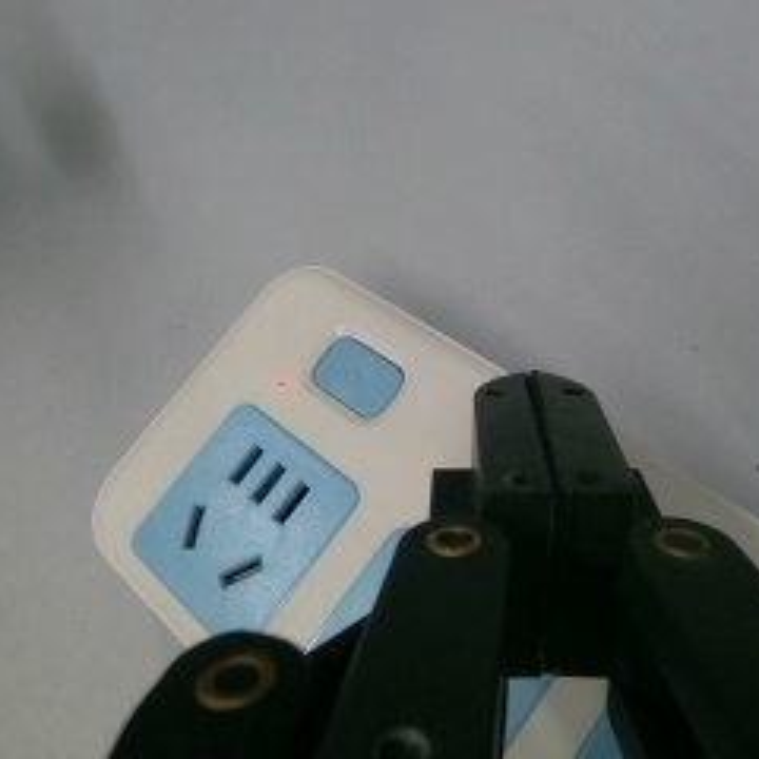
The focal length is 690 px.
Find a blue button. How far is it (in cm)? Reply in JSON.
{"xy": [358, 377], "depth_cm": 12.8}
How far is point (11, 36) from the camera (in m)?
0.27
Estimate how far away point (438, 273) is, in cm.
16.9
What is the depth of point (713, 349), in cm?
14.3
